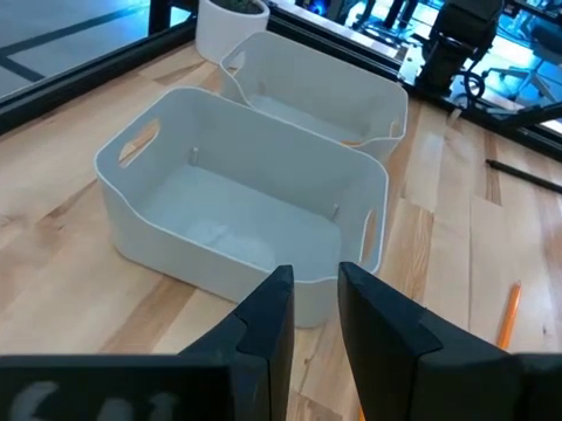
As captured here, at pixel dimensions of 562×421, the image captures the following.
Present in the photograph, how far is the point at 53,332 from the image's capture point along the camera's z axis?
23.5cm

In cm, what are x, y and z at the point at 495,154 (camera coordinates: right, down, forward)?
(33.1, -8.6, 58.4)

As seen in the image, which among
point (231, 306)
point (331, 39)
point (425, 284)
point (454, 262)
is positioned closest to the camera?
point (231, 306)

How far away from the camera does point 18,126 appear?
13.64 inches

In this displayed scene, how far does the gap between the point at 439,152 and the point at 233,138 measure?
1.077ft

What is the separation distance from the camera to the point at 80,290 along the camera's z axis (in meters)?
0.26

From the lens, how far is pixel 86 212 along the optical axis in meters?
0.30

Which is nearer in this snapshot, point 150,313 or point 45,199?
point 150,313

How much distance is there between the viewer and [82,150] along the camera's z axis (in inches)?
13.77

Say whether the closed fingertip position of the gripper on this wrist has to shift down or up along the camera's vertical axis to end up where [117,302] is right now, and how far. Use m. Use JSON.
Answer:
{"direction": "down", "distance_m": 0.043}

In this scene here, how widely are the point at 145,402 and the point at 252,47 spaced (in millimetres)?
463

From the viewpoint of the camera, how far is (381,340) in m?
0.07

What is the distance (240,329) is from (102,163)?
224 millimetres

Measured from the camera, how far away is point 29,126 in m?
0.35

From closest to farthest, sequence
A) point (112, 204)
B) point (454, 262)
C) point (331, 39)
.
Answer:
point (112, 204), point (454, 262), point (331, 39)

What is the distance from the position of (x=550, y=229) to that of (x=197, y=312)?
0.46 meters

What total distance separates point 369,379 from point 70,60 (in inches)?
88.24

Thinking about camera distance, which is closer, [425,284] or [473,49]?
[425,284]

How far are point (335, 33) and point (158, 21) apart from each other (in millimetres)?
316

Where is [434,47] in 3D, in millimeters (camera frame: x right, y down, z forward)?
(246, -261, 606)

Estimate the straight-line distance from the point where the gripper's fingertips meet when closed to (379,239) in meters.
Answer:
0.17

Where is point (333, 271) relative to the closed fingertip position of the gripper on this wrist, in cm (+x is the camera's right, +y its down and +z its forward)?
(3.6, 3.3, 22.1)

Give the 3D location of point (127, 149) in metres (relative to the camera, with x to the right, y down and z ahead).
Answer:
(-0.147, -0.059, 0.362)

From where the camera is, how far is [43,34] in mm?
1975

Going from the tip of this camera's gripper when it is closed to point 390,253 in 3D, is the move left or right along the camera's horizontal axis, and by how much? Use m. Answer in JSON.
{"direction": "right", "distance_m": 0.097}

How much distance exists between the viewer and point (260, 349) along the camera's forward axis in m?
0.06

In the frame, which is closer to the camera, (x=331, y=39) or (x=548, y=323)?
(x=548, y=323)
